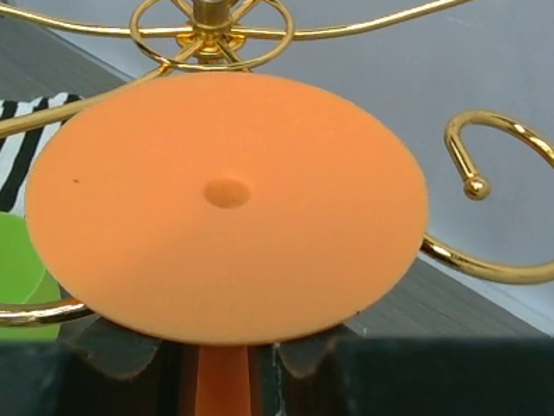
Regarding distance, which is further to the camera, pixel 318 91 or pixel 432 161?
pixel 432 161

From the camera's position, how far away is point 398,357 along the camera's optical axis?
0.035m

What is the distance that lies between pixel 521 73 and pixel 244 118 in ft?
1.157

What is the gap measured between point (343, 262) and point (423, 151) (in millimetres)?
434

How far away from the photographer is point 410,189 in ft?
0.344

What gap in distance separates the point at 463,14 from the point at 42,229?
393mm

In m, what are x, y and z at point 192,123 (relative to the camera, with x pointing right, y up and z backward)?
(-0.018, 0.018, -0.116)

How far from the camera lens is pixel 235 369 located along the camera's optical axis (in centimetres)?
10.4

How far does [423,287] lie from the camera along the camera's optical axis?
510mm

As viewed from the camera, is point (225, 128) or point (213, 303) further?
point (225, 128)

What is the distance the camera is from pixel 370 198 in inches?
4.02

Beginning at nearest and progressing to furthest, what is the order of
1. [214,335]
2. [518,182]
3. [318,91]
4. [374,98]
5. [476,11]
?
[214,335]
[318,91]
[476,11]
[518,182]
[374,98]

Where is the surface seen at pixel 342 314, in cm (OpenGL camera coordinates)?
(1.0, -1.6, -8.3)

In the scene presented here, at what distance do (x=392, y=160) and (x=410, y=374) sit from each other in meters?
0.080

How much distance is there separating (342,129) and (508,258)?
444 millimetres

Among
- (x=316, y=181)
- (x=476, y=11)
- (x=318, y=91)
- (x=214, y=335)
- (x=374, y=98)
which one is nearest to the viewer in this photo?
(x=214, y=335)

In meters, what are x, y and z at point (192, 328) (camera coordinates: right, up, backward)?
(-0.012, -0.017, -0.079)

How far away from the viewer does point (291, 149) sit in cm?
11.1

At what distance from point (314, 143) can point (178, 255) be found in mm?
40

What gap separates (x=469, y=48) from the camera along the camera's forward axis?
16.60 inches

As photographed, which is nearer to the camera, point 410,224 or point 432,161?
point 410,224

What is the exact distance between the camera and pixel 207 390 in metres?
0.105

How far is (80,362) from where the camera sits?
0.133 ft
